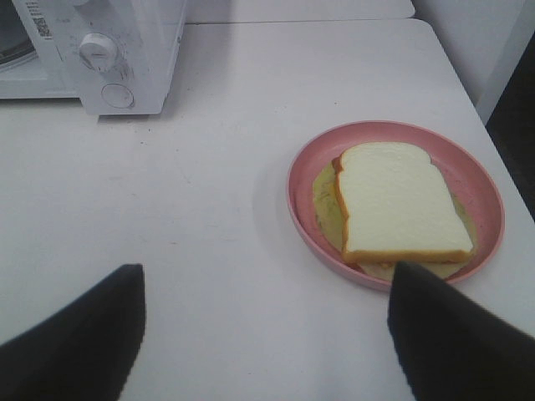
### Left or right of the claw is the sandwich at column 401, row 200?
Right.

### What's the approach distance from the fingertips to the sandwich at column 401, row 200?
0.25 meters.

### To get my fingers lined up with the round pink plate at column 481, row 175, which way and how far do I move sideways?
Right: 0.23 meters.

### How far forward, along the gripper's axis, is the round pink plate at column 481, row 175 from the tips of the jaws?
0.31 meters.

